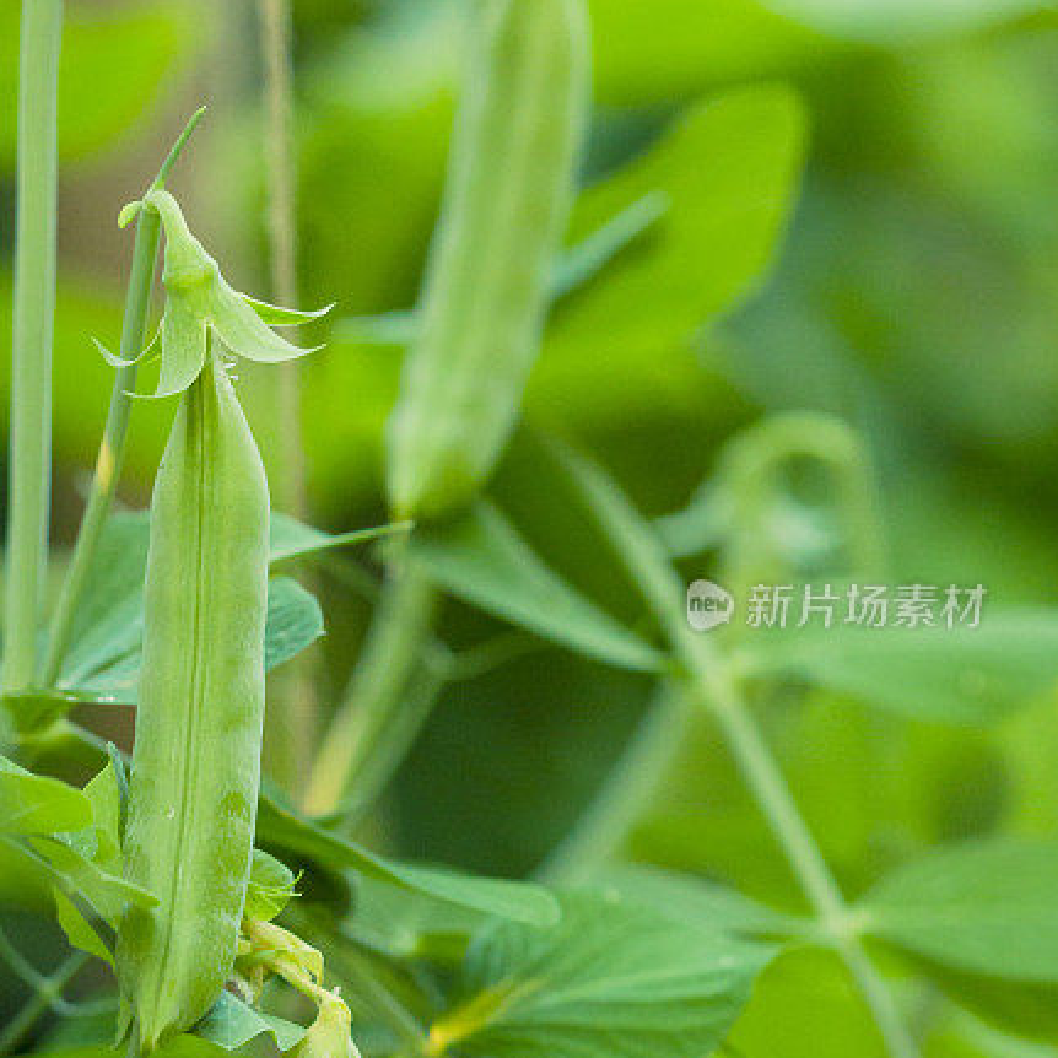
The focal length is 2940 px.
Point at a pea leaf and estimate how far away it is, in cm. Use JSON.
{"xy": [673, 256], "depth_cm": 34.6}
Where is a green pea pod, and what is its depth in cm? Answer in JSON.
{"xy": [499, 197], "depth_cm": 30.4}
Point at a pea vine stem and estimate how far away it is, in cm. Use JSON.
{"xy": [774, 808], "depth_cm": 31.8}
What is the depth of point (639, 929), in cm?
26.3
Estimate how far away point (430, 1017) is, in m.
0.270
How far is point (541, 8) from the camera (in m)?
0.303
